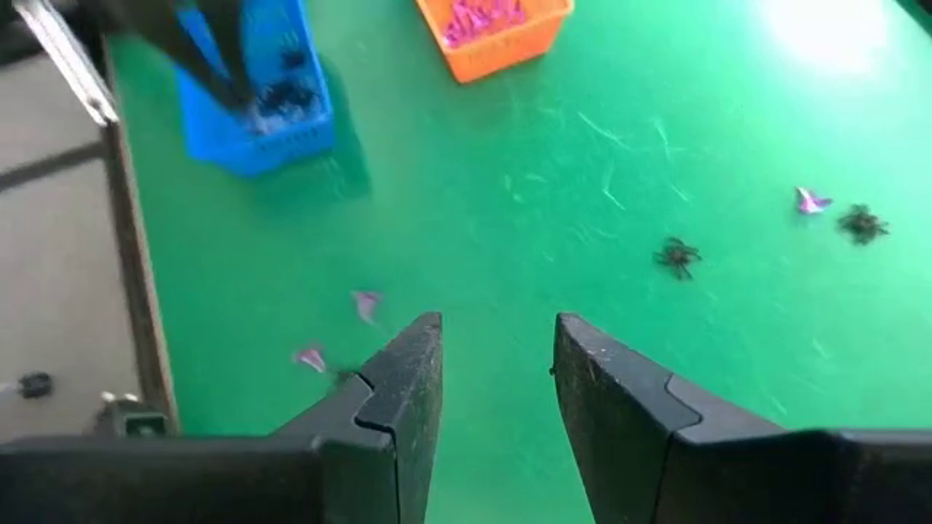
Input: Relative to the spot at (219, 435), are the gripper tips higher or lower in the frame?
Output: The gripper tips are higher in the frame.
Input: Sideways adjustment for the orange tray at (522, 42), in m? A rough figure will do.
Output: Taken left-right from the claw, the orange tray at (522, 42) is located 0.04 m right.
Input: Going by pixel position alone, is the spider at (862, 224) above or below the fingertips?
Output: The spider at (862, 224) appears above the fingertips in the shot.
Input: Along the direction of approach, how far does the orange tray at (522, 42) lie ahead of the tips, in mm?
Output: Depth-wise, along the approach, the orange tray at (522, 42) lies in front of the fingers by 341 mm.
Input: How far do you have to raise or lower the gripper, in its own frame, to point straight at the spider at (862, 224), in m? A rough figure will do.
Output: The gripper's vertical error to the spider at (862, 224), expressed in its own frame, is 0.05 m down.
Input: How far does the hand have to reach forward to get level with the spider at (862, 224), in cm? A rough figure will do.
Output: Measured along the approach axis, the fingertips are short of the spider at (862, 224) by 25 cm.
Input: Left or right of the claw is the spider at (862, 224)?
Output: In the photo, the spider at (862, 224) is found to the right of the gripper.
